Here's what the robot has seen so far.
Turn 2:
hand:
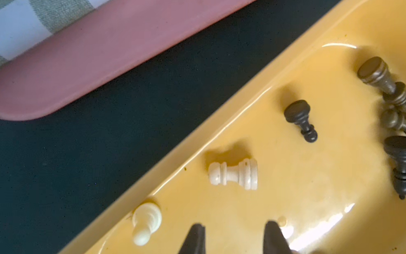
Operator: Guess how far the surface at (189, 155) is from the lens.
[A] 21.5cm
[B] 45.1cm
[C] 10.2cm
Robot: [C] 10.2cm
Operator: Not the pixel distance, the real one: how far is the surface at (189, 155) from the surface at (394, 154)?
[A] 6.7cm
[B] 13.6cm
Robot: [B] 13.6cm
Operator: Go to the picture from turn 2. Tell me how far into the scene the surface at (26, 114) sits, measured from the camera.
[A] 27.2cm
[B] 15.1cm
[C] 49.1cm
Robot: [B] 15.1cm
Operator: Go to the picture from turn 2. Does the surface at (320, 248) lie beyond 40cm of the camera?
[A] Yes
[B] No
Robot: [B] No
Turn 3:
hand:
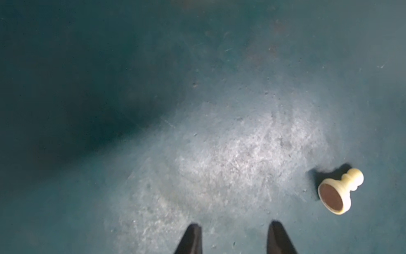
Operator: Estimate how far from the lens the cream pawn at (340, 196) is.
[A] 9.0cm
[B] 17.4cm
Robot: [B] 17.4cm
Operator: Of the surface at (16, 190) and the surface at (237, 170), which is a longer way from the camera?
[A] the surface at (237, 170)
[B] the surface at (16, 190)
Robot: [A] the surface at (237, 170)
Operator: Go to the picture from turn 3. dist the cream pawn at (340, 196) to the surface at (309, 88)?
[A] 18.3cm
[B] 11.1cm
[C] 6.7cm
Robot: [C] 6.7cm
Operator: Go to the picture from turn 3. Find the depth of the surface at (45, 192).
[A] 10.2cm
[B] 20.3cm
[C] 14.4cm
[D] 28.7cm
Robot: [C] 14.4cm
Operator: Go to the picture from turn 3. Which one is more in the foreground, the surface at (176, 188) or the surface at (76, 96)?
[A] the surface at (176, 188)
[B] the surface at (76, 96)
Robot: [B] the surface at (76, 96)
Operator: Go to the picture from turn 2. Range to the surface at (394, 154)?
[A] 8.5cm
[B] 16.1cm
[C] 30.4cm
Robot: [B] 16.1cm
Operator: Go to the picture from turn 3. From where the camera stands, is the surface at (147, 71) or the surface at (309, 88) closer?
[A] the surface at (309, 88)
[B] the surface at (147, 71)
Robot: [B] the surface at (147, 71)
